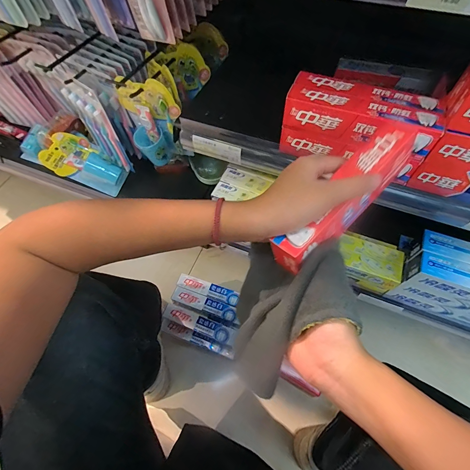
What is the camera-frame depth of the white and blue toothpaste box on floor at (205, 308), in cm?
65.0
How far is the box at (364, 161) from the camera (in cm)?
28.3
